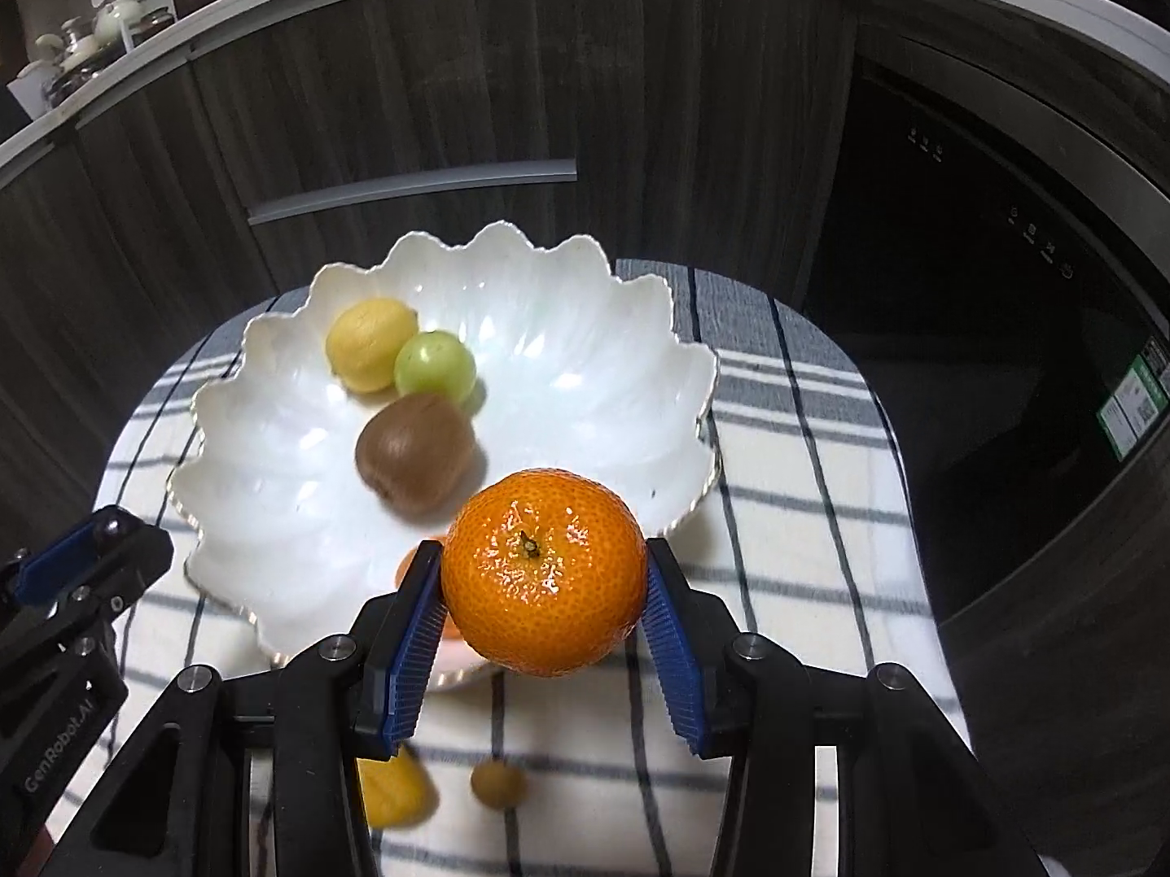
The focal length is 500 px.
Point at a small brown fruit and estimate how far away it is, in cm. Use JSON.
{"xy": [414, 452], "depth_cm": 22.8}
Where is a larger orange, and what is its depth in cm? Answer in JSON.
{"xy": [545, 556], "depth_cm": 9.5}
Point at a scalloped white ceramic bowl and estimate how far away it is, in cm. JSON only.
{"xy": [590, 386], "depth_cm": 29.4}
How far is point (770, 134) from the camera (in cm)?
60.4
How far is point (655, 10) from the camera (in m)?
0.483
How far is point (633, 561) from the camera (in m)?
0.099
